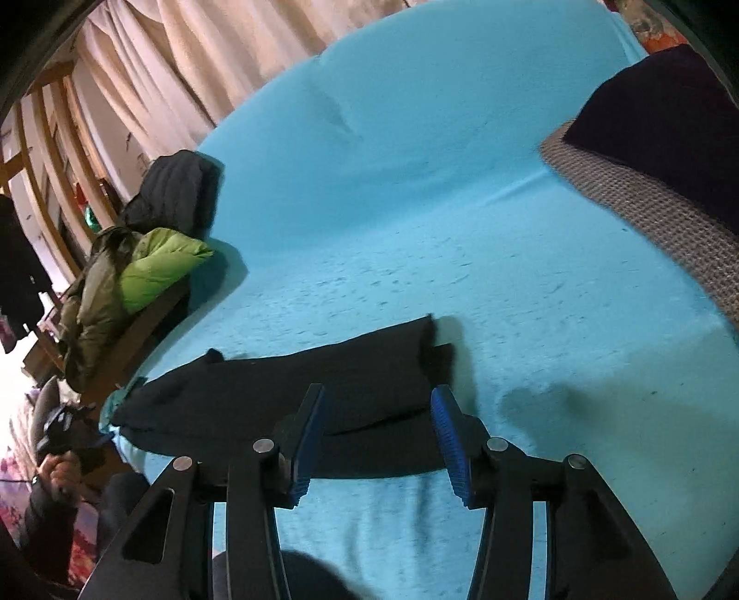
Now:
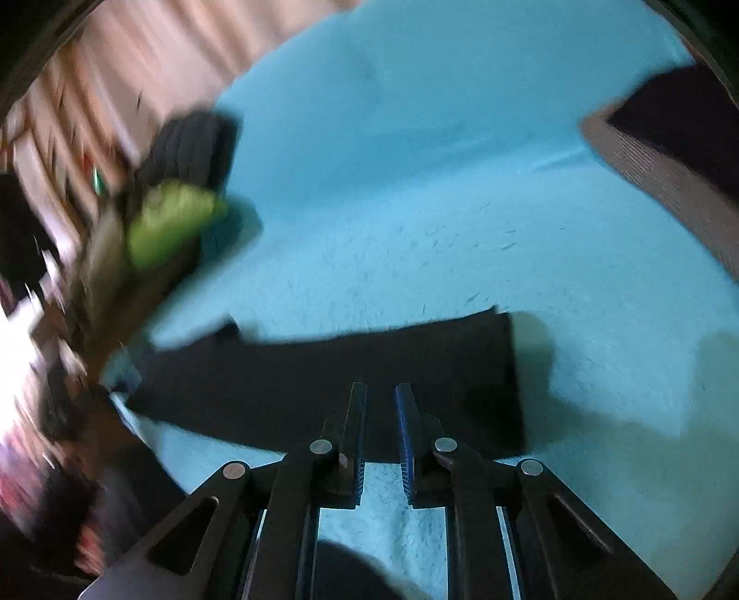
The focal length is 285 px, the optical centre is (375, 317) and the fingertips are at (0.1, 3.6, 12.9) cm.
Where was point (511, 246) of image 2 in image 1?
[463, 277]
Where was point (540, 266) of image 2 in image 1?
[485, 293]
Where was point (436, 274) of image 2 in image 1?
[391, 308]
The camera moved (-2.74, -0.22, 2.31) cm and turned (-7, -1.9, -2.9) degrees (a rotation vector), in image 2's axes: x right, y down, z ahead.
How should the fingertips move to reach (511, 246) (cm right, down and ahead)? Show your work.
Match in image 1: (463, 277)
Lens distortion: too large to triangulate
Depth ≈ 24.1 cm
Right of the camera ≈ 12.8 cm
Down from the camera ≈ -6.7 cm
Offset = (right, down, depth) - fingertips = (12.8, -6.7, 24.1) - (0.1, 3.6, 12.9) = (12.7, -10.3, 11.2) cm
If I closed now, would that point be between the fingertips? no
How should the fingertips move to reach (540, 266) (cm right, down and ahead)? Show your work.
Match in image 1: (485, 293)
Lens distortion: too large to triangulate
Depth ≈ 20.6 cm
Right of the camera ≈ 13.7 cm
Down from the camera ≈ -4.2 cm
Offset = (right, down, depth) - fingertips = (13.7, -4.2, 20.6) - (0.1, 3.6, 12.9) = (13.6, -7.8, 7.7) cm
If I closed now, would that point be between the fingertips? no
